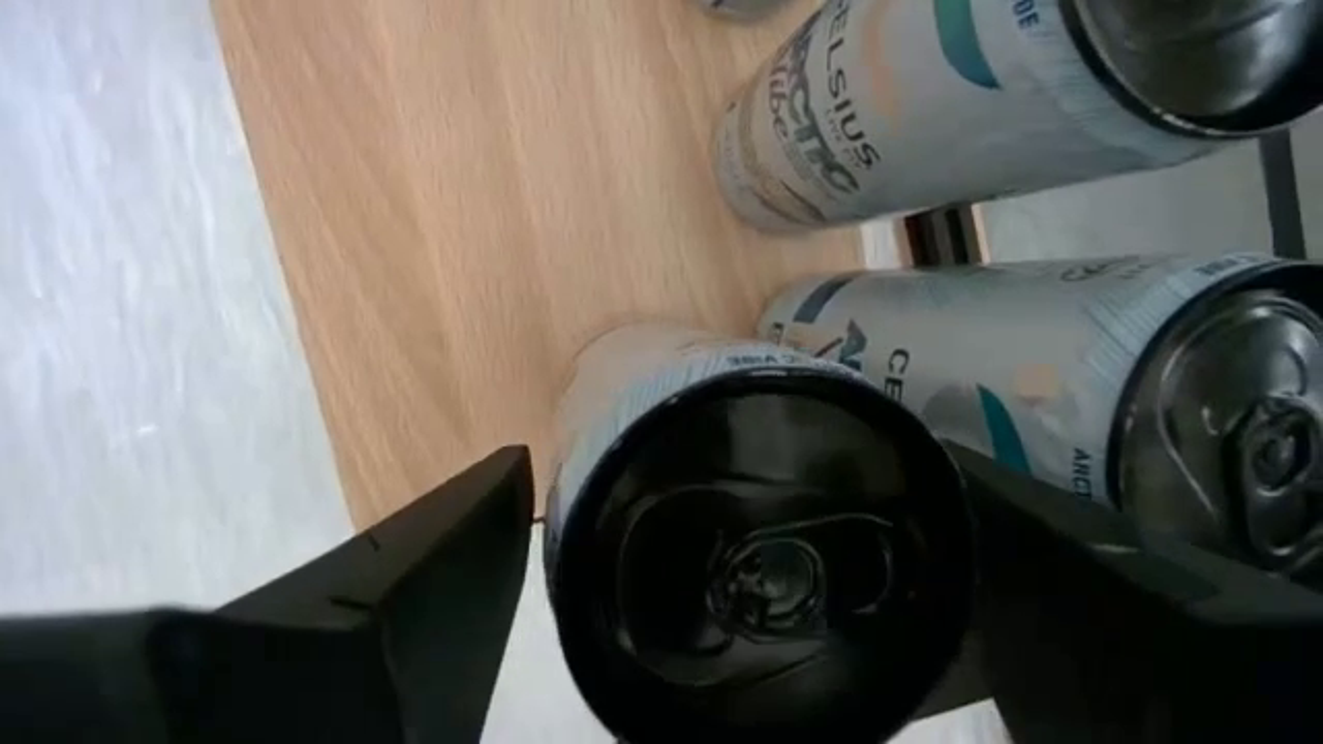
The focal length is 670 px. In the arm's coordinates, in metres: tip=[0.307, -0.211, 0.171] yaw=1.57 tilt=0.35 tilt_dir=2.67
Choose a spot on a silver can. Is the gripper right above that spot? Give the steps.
Silver can: pixel (755, 548)
Where the gripper would land: (724, 484)
Gap right in the picture: about -0.002 m
Gap up in the picture: about -0.003 m
Picture right, in the arm's axes = (cos(yaw), sin(yaw)) = (cos(1.57), sin(1.57)) = (0.001, 1.000)
Picture up, in the arm's axes = (-sin(yaw), cos(yaw)) = (-1.000, 0.001)
Move = gap right * picture right + gap up * picture up = -0.002 * (0.001, 1.000) + (-0.003) * (-1.000, 0.001) = (0.003, -0.002) m
New position = tip + move = (0.307, -0.211) + (0.003, -0.002) = (0.310, -0.213) m
Length of the move = sqrt(0.003^2 + (-0.002)^2) = 0.004 m
Lined up (within 0.02 m)? 0.004 < 0.02, so yes
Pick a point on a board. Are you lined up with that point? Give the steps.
Board: pixel (476, 228)
Where the gripper would land: (724, 484)
Gap right in the picture: about -0.052 m
Gap up in the picture: about 0.060 m
Picture right, in the arm's axes = (cos(yaw), sin(yaw)) = (cos(1.57), sin(1.57)) = (0.001, 1.000)
Picture up, in the arm's axes = (-sin(yaw), cos(yaw)) = (-1.000, 0.001)
Move = gap right * picture right + gap up * picture up = -0.052 * (0.001, 1.000) + 0.060 * (-1.000, 0.001) = (-0.060, -0.052) m
New position = tip + move = (0.307, -0.211) + (-0.060, -0.052) = (0.247, -0.263) m
Length of the move = sqrt((-0.060)^2 + (-0.052)^2) = 0.079 m
Lined up (within 0.02 m)? 0.079 >= 0.02, so no
